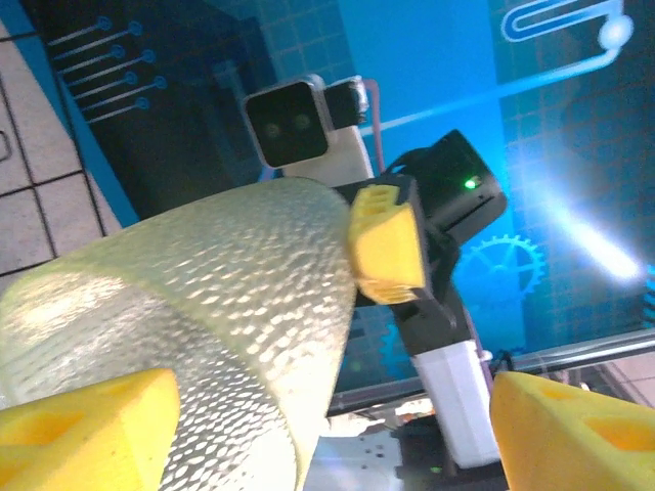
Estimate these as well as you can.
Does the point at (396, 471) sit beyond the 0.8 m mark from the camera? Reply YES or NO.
NO
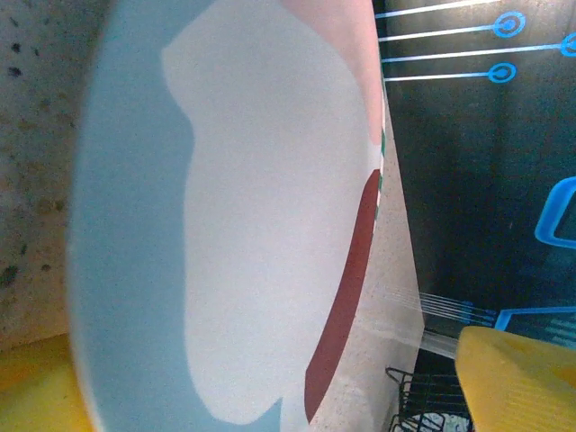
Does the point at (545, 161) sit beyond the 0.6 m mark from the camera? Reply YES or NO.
NO
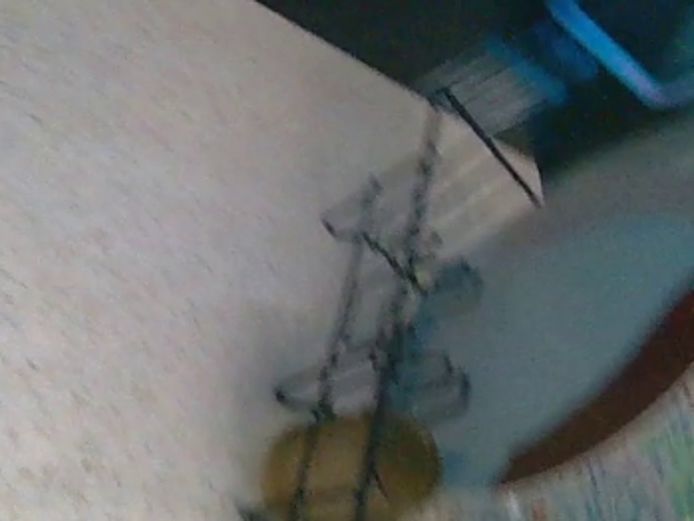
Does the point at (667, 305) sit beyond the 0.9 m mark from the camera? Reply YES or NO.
NO
